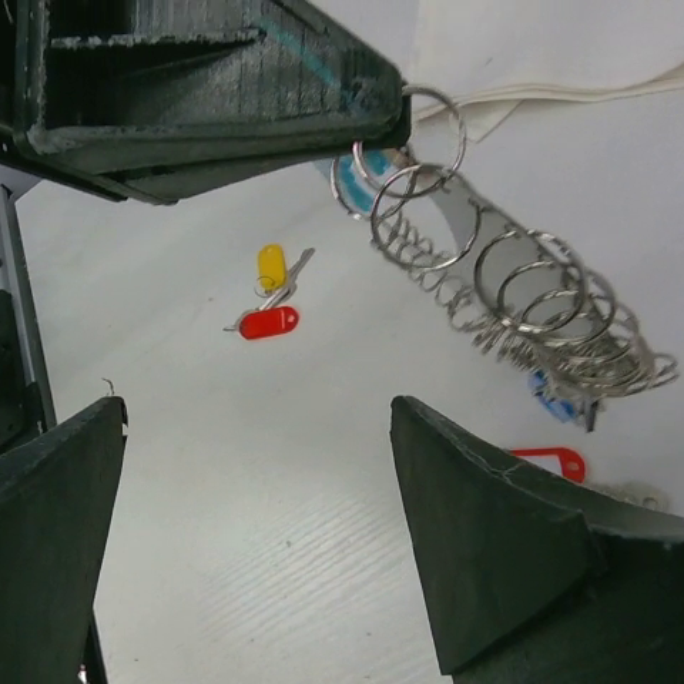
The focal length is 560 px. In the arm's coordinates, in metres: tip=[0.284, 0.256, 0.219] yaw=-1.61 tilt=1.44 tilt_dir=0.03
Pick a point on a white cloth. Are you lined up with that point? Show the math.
White cloth: pixel (498, 53)
Spot straight below the gripper: (416, 546)
Gap right in the picture ≈ 0.119 m
Gap up in the picture ≈ 0.359 m
Picture right, in the arm's axes = (cos(yaw), sin(yaw)) = (cos(-1.61), sin(-1.61)) = (-0.039, -0.999)
Picture up, in the arm's axes = (-sin(yaw), cos(yaw)) = (0.999, -0.039)
Move = gap right × picture right + gap up × picture up = 0.119 × (-0.039, -0.999) + 0.359 × (0.999, -0.039) = (0.354, -0.133) m
New position = tip + move = (0.284, 0.256) + (0.354, -0.133) = (0.638, 0.123) m
Length of the move = √(0.354² + (-0.133)²) = 0.378 m
Lined up (within 0.02 m)? 0.378 ≥ 0.02, so no
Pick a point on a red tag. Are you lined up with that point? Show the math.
Red tag: pixel (565, 462)
Spot straight below the gripper: (416, 546)
Gap right in the picture ≈ 0.086 m
Gap up in the picture ≈ 0.035 m
Picture right, in the arm's axes = (cos(yaw), sin(yaw)) = (cos(-1.61), sin(-1.61)) = (-0.039, -0.999)
Picture up, in the arm's axes = (-sin(yaw), cos(yaw)) = (0.999, -0.039)
Move = gap right × picture right + gap up × picture up = 0.086 × (-0.039, -0.999) + 0.035 × (0.999, -0.039) = (0.032, -0.087) m
New position = tip + move = (0.284, 0.256) + (0.032, -0.087) = (0.316, 0.169) m
Length of the move = √(0.032² + (-0.087)²) = 0.093 m
Lined up (within 0.02 m)? 0.093 ≥ 0.02, so no
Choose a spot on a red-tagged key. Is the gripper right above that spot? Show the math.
Red-tagged key: pixel (272, 321)
Spot straight below the gripper: (416, 546)
Gap right in the picture ≈ -0.086 m
Gap up in the picture ≈ 0.173 m
Picture right, in the arm's axes = (cos(yaw), sin(yaw)) = (cos(-1.61), sin(-1.61)) = (-0.039, -0.999)
Picture up, in the arm's axes = (-sin(yaw), cos(yaw)) = (0.999, -0.039)
Move = gap right × picture right + gap up × picture up = -0.086 × (-0.039, -0.999) + 0.173 × (0.999, -0.039) = (0.176, 0.079) m
New position = tip + move = (0.284, 0.256) + (0.176, 0.079) = (0.460, 0.335) m
Length of the move = √(0.176² + 0.079²) = 0.193 m
Lined up (within 0.02 m)? 0.193 ≥ 0.02, so no
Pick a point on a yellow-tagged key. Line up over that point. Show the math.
Yellow-tagged key: pixel (272, 270)
Spot straight below the gripper: (416, 546)
Gap right in the picture ≈ -0.085 m
Gap up in the picture ≈ 0.222 m
Picture right, in the arm's axes = (cos(yaw), sin(yaw)) = (cos(-1.61), sin(-1.61)) = (-0.039, -0.999)
Picture up, in the arm's axes = (-sin(yaw), cos(yaw)) = (0.999, -0.039)
Move = gap right × picture right + gap up × picture up = -0.085 × (-0.039, -0.999) + 0.222 × (0.999, -0.039) = (0.225, 0.076) m
New position = tip + move = (0.284, 0.256) + (0.225, 0.076) = (0.509, 0.332) m
Length of the move = √(0.225² + 0.076²) = 0.237 m
Lined up to begin with (within 0.02 m)? 0.237 ≥ 0.02, so no
